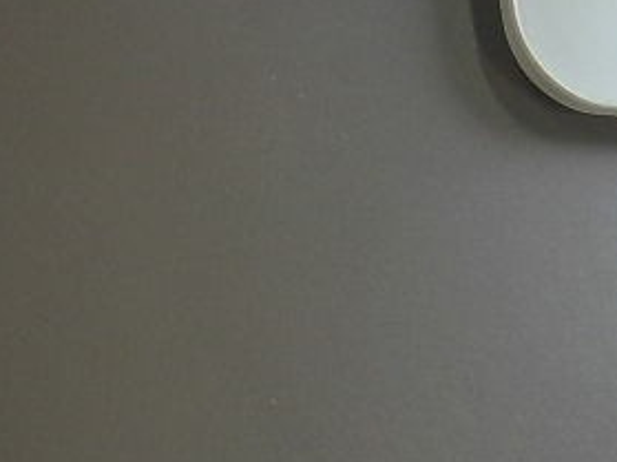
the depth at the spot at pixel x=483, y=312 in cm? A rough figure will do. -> About 35 centimetres.
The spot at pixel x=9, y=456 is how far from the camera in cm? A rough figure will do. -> Somewhere near 27 centimetres.
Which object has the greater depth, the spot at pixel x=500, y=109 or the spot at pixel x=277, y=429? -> the spot at pixel x=500, y=109
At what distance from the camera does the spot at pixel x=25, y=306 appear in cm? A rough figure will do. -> About 29 centimetres.
